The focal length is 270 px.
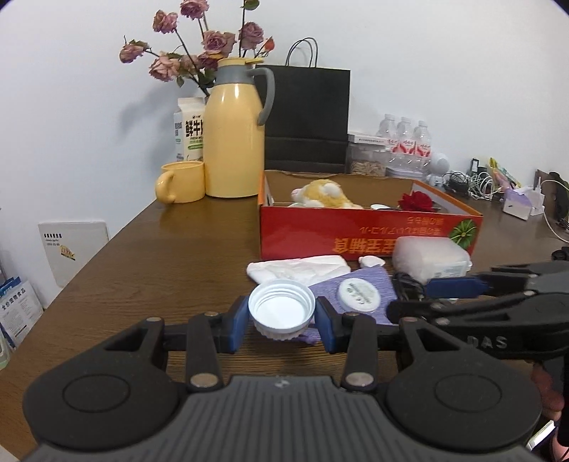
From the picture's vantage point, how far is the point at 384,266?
0.313m

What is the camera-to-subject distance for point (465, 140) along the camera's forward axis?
0.762m

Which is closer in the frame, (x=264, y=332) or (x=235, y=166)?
(x=264, y=332)

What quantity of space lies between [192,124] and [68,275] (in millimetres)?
933

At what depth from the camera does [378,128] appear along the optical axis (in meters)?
0.753

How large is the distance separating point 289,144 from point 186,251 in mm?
439

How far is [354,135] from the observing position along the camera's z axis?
617 mm

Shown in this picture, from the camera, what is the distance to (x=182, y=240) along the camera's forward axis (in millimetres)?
369

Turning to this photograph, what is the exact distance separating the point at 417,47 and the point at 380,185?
59.4cm

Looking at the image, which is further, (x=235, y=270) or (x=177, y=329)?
(x=235, y=270)

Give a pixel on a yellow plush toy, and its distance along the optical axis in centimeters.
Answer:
[325,194], 34.3 centimeters

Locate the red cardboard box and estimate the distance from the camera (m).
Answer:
[356, 236], 0.308 m

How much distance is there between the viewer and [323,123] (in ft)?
2.099

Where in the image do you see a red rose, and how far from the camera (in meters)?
(416,201), 0.362 meters

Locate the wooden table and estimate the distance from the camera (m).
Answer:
(171, 263), 0.309 m

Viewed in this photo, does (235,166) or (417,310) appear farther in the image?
(235,166)

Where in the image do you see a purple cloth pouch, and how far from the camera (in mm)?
(383, 289), 241 mm

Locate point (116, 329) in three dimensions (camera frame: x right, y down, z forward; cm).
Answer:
(-15.2, 8.4, 19.7)

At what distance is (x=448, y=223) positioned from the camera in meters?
0.308

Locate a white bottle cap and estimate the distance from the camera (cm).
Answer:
[282,310], 14.7 cm

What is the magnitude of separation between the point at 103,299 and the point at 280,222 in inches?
8.48

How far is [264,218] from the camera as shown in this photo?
29.1 centimetres

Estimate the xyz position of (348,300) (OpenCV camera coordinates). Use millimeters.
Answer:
(56, 53, 218)
